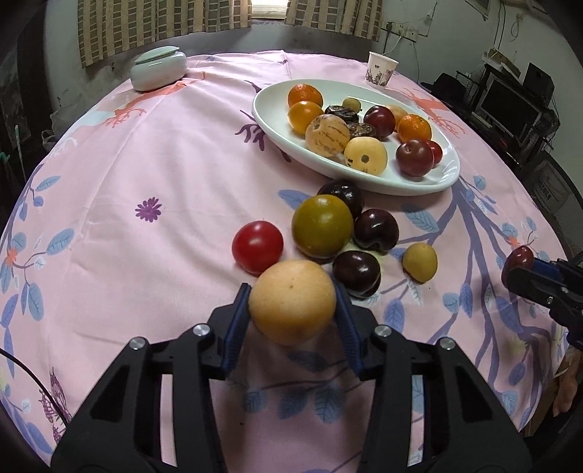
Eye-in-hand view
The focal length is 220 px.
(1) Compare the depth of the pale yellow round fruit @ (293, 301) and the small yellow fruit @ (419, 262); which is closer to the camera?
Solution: The pale yellow round fruit
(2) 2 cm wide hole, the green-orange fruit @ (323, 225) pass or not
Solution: Nope
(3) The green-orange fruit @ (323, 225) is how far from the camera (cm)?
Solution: Approximately 12.7 cm
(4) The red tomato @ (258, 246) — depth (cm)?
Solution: Approximately 12.3 cm
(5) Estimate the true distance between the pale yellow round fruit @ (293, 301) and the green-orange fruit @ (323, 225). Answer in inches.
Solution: Approximately 2.0 in
